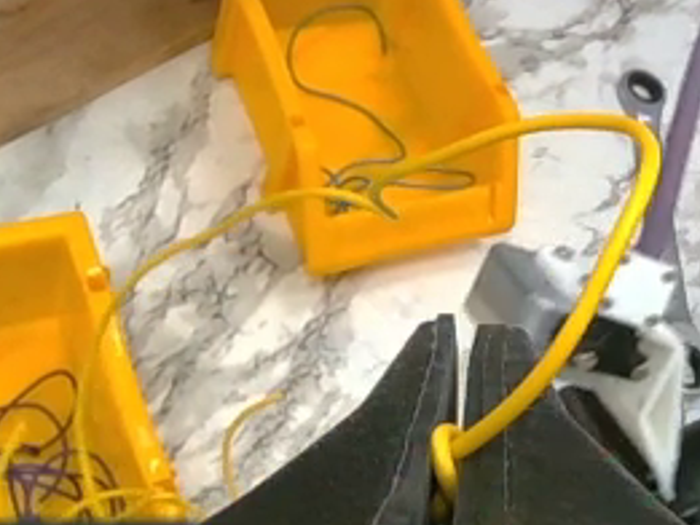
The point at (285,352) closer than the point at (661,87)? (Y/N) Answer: Y
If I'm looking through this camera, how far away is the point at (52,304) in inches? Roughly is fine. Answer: 19 inches
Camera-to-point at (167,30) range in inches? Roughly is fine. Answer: 23 inches
